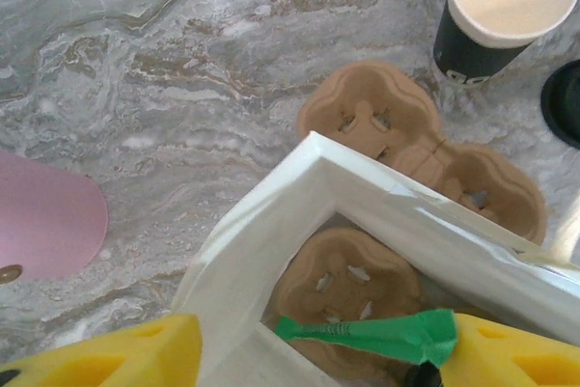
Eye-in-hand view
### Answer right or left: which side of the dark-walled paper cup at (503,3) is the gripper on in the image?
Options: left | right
left

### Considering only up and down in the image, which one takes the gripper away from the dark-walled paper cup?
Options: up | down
down

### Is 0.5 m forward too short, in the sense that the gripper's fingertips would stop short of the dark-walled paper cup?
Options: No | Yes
No

